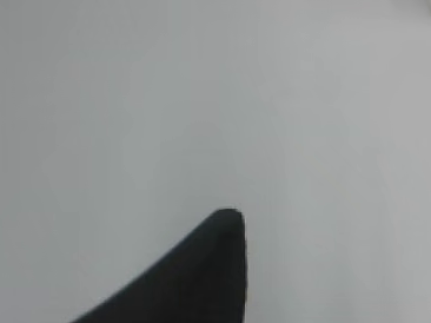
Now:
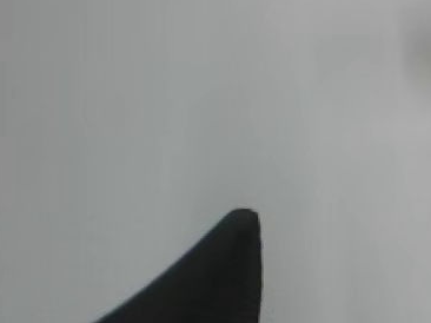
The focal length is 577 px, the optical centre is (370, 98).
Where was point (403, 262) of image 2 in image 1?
[381, 141]
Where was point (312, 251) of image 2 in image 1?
[301, 132]
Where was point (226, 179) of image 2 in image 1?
[223, 74]
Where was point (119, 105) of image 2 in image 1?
[125, 13]
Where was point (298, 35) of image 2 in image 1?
out of view
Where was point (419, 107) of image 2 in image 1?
[400, 22]
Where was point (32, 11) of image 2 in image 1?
out of view
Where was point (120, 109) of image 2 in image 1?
[126, 16]
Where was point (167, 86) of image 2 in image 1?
out of view
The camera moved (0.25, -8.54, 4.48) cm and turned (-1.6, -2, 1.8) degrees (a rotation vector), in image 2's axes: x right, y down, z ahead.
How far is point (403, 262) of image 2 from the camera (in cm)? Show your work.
Same point in image 1: (381, 141)
Lens distortion: small
With the camera's turn undone = (381, 141) rotated by (1.6, 2, -1.8) degrees = (402, 124)
Parallax in y = 124 - 262 = -138 px
Pixels from centre = 124 - 98 = 26 px
Depth = (focal length * move down - pixels from centre * move ahead) / parallax = (577 * (-8.54) - 26 * 4.48) / (-138) = (-4927.58 - 116.48) / (-138) = -5044.06 / (-138) = 36.6 cm
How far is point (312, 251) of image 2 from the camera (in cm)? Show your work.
Same point in image 1: (301, 132)
Lens distortion: small
With the camera's turn undone = (301, 132) rotated by (1.6, 2, -1.8) degrees = (322, 118)
Parallax in y = 118 - 251 = -133 px
Pixels from centre = 118 - 98 = 20 px
Depth = (focal length * move down - pixels from centre * move ahead) / parallax = (577 * (-8.54) - 20 * 4.48) / (-133) = (-4927.58 - 89.6) / (-133) = -5017.18 / (-133) = 37.7 cm
